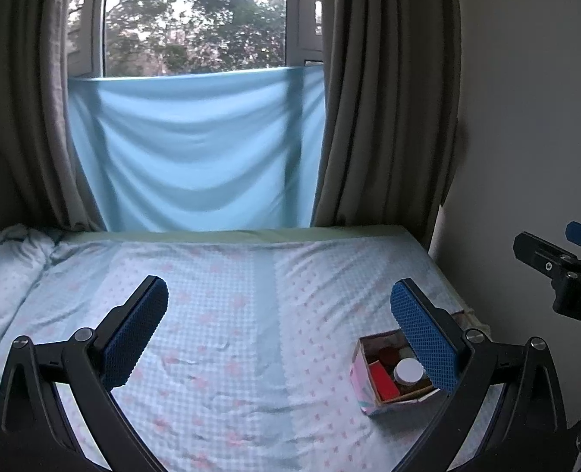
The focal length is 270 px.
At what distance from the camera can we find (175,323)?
658 millimetres

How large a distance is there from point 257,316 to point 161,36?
1.156m

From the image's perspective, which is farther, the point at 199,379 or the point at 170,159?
the point at 170,159

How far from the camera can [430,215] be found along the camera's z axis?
3.427ft

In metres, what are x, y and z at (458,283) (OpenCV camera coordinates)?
(0.698, 0.216, 0.944)

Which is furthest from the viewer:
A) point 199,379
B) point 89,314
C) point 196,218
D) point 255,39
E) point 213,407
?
point 196,218

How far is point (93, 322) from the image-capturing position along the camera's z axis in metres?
0.602

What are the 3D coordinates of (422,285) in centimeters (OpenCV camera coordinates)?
(42.7, 17.1, 78.5)

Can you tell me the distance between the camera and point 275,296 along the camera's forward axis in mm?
770

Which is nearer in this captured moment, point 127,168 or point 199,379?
point 199,379

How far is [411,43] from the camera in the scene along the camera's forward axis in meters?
0.728

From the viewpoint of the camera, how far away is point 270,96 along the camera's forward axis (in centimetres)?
97.9

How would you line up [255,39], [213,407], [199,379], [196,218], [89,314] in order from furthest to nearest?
[196,218]
[255,39]
[89,314]
[199,379]
[213,407]

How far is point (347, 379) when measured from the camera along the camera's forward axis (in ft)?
1.823

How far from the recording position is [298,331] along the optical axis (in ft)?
2.199

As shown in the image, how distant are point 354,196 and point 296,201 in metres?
0.294

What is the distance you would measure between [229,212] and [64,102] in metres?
0.916

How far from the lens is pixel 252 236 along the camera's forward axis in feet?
3.282

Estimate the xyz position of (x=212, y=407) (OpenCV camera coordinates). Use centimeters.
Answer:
(-16.4, 38.3, 48.2)

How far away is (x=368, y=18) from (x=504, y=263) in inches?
37.83

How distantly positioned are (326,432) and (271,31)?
1.334 metres

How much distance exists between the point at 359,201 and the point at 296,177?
0.310 m

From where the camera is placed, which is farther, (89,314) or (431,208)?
(431,208)
